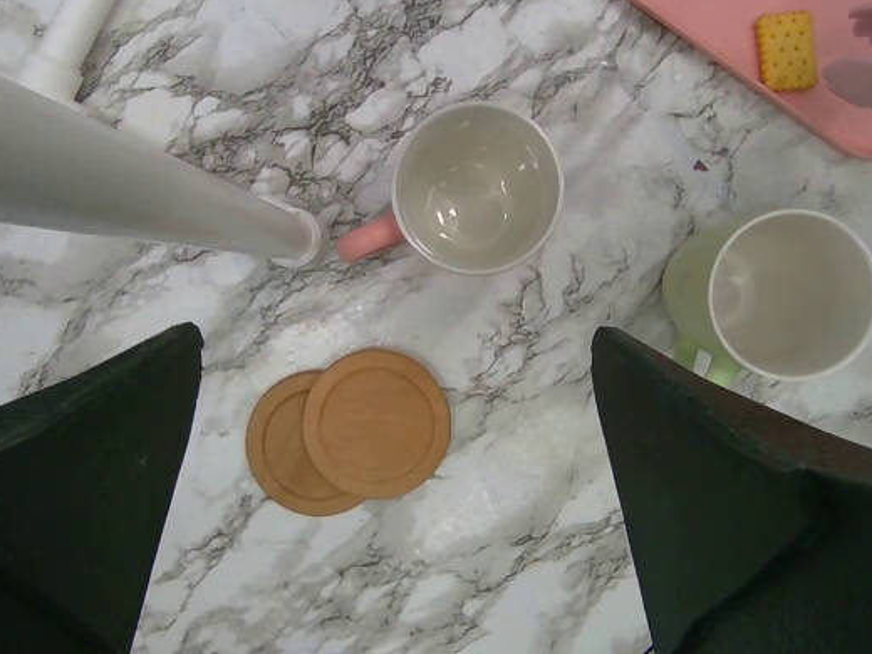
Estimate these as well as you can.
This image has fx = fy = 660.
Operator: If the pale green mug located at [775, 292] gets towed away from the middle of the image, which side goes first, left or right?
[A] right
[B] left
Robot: [A] right
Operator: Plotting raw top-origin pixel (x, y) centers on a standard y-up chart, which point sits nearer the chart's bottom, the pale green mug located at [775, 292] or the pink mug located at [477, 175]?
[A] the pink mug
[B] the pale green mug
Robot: [A] the pink mug
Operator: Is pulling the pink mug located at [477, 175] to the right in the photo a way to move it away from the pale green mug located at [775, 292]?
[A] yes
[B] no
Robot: [B] no
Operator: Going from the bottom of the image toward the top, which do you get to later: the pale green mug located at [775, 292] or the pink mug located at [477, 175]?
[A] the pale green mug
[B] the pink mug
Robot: [B] the pink mug
